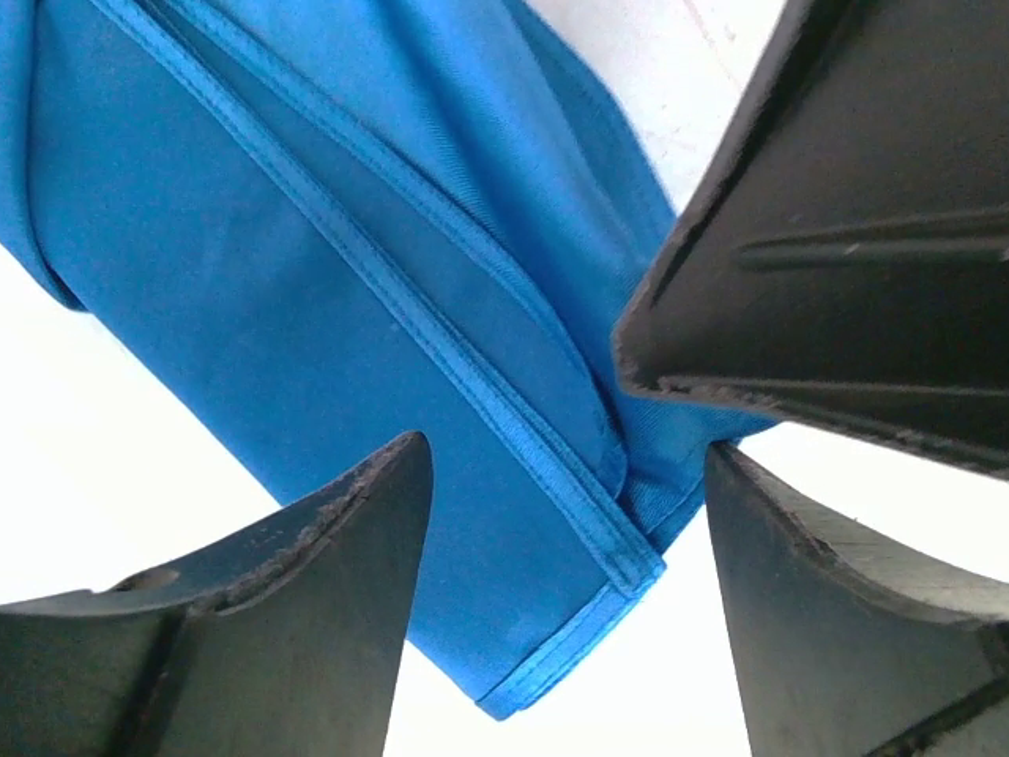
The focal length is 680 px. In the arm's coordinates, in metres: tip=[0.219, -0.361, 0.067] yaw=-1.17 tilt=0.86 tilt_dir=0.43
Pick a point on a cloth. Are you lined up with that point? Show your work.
Cloth: at (327, 188)
Going straight down, the gripper lands at: (568, 441)
Gap right in the picture ≈ -0.072 m
Gap up in the picture ≈ 0.075 m
Picture right, in the arm's axes = (cos(yaw), sin(yaw)) = (cos(-1.17), sin(-1.17)) = (0.390, -0.921)
Picture up, in the arm's axes = (-sin(yaw), cos(yaw)) = (0.921, 0.390)
Move = gap right × picture right + gap up × picture up = -0.072 × (0.390, -0.921) + 0.075 × (0.921, 0.390) = (0.041, 0.096) m
New position = tip + move = (0.219, -0.361) + (0.041, 0.096) = (0.260, -0.265) m
Length of the move = √(0.041² + 0.096²) = 0.104 m
Lined up (within 0.02 m)? 0.104 ≥ 0.02, so no
